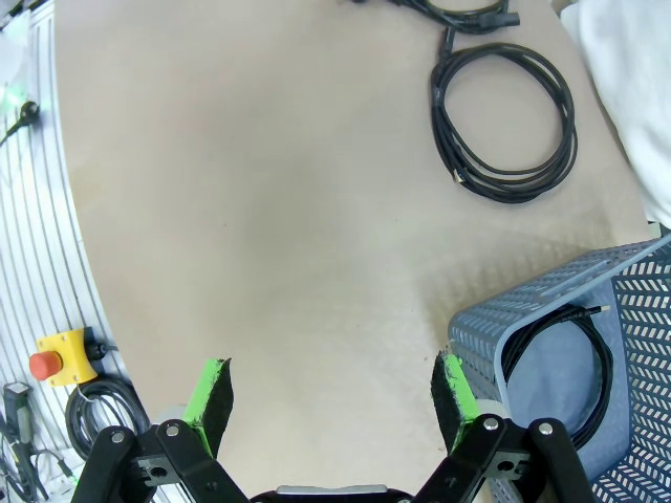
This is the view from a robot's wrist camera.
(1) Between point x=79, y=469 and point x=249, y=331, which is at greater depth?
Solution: point x=79, y=469
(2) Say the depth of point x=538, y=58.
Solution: approximately 0.316 m
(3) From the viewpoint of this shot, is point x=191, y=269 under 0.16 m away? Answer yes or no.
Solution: no
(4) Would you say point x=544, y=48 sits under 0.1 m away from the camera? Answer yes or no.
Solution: no
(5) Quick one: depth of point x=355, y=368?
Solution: approximately 0.334 m
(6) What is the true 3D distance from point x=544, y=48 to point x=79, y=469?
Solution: approximately 0.871 m
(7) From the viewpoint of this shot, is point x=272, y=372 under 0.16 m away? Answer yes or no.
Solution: no
